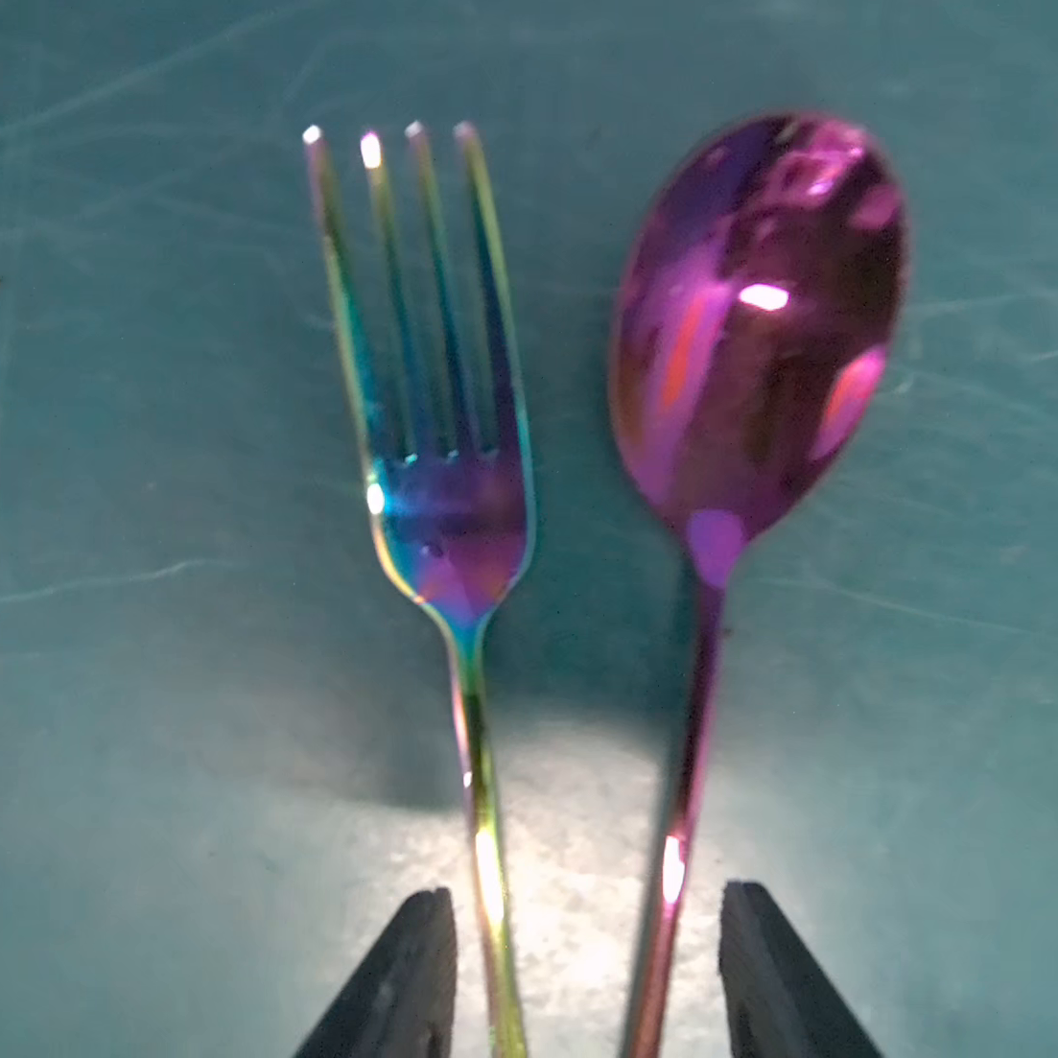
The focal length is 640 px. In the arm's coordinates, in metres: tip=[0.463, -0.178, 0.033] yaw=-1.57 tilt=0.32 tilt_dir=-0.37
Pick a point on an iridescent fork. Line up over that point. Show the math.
Iridescent fork: pixel (438, 467)
Going straight down, the gripper lands at: (583, 788)
Gap right in the image ≈ -0.022 m
Gap up in the image ≈ 0.054 m
Image right, in the arm's axes = (cos(yaw), sin(yaw)) = (cos(-1.57), sin(-1.57)) = (0.001, -1.000)
Image up, in the arm's axes = (-sin(yaw), cos(yaw)) = (1.000, 0.001)
Move = gap right * image right + gap up * image up = -0.022 * (0.001, -1.000) + 0.054 * (1.000, 0.001) = (0.054, 0.022) m
Target = tip + move = (0.463, -0.178) + (0.054, 0.022) = (0.517, -0.156) m
Length of the move = sqrt(0.054^2 + 0.022^2) = 0.058 m
Lined up already (within 0.02 m)? 0.058 >= 0.02, so no
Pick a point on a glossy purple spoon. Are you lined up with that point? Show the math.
Glossy purple spoon: pixel (759, 337)
Going straight down, the gripper lands at: (583, 788)
Gap right in the image ≈ 0.022 m
Gap up in the image ≈ 0.071 m
Image right, in the arm's axes = (cos(yaw), sin(yaw)) = (cos(-1.57), sin(-1.57)) = (0.001, -1.000)
Image up, in the arm's axes = (-sin(yaw), cos(yaw)) = (1.000, 0.001)
Move = gap right * image right + gap up * image up = 0.022 * (0.001, -1.000) + 0.071 * (1.000, 0.001) = (0.071, -0.022) m
Target = tip + move = (0.463, -0.178) + (0.071, -0.022) = (0.534, -0.200) m
Length of the move = sqrt(0.071^2 + (-0.022)^2) = 0.074 m
Lined up (within 0.02 m)? 0.074 >= 0.02, so no
